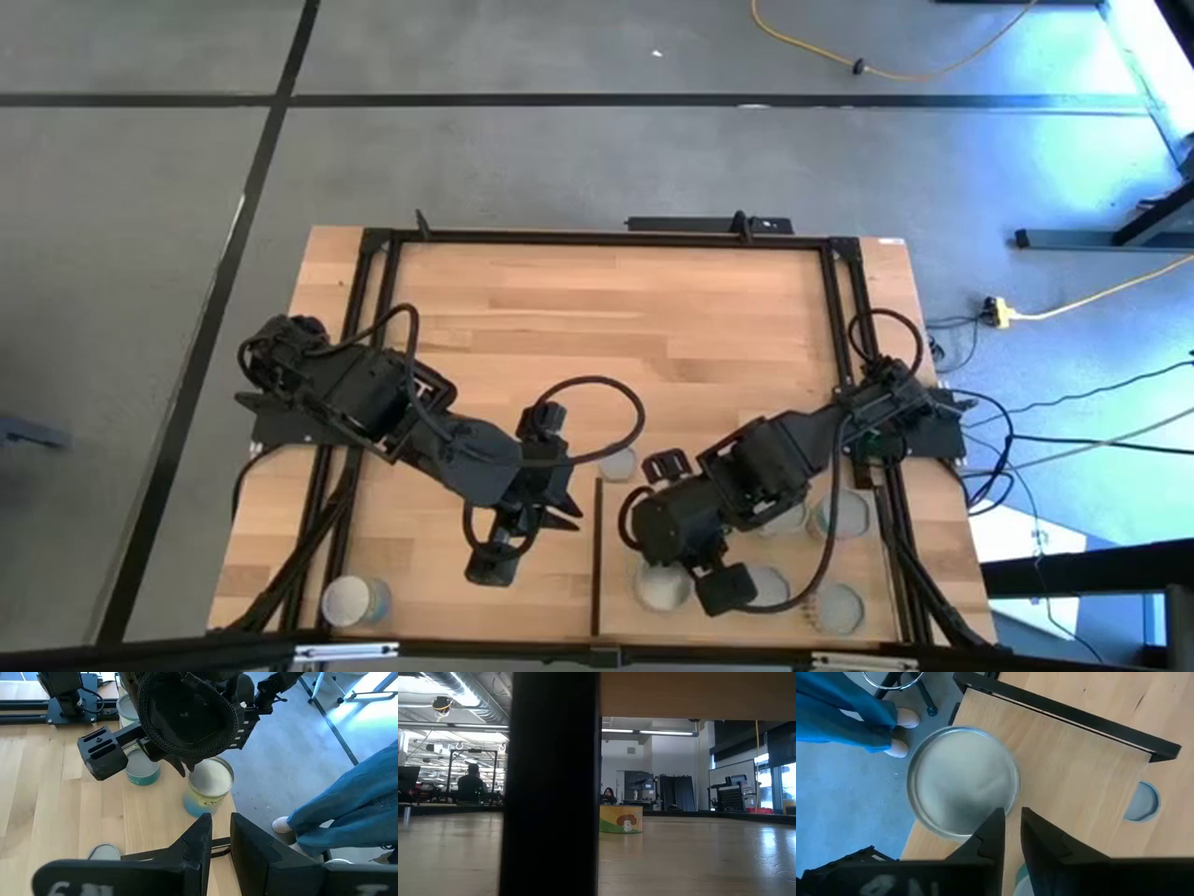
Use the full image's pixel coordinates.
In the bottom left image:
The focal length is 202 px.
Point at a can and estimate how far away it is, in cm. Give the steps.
Location: (210, 787)
Opposite edges: (189, 774), (223, 798)
Size in the image = sqrt((223 - 189)^2 + (798 - 774)^2) = 42 px
True size: about 6.2 cm
Depth = focal length * true size / size in the image = 202 * 6.2 / 42 = 29.8 cm
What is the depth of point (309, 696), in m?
2.134
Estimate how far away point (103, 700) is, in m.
0.608
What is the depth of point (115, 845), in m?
0.450
